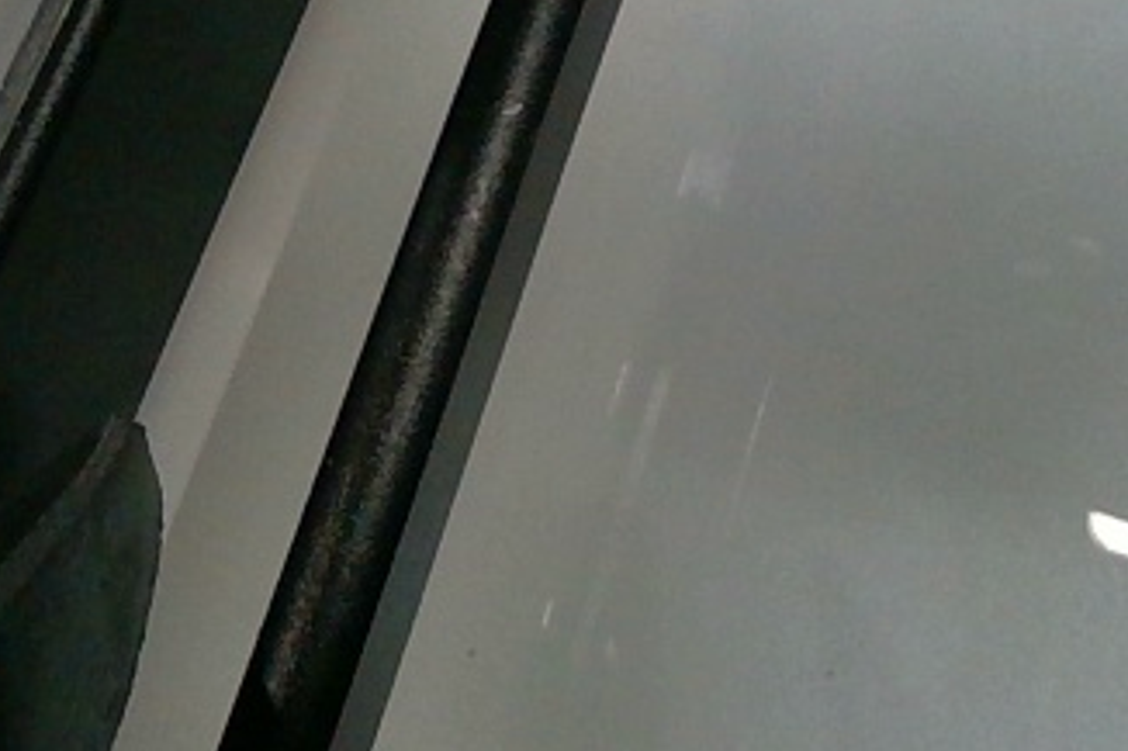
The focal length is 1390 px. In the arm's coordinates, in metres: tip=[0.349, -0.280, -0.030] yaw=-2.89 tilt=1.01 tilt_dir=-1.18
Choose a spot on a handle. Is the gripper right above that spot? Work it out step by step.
Handle: at (489, 216)
Spot straight below the gripper: (779, 721)
Offset right in the image ≈ -0.011 m
Offset up in the image ≈ 0.016 m
Image right, in the arm's axes = (cos(yaw), sin(yaw)) = (cos(-2.89), sin(-2.89)) = (-0.969, -0.249)
Image up, in the arm's axes = (-sin(yaw), cos(yaw)) = (0.249, -0.969)
Move = offset right * image right + offset up * image up = -0.011 * (-0.969, -0.249) + 0.016 * (0.249, -0.969) = (0.015, -0.013) m
Goal = tip + move = (0.349, -0.280) + (0.015, -0.013) = (0.364, -0.293) m
Distance to move = sqrt(0.015^2 + (-0.013)^2) = 0.01985 m
Lined up (within 0.02 m)? 0.01985 < 0.02, so yes
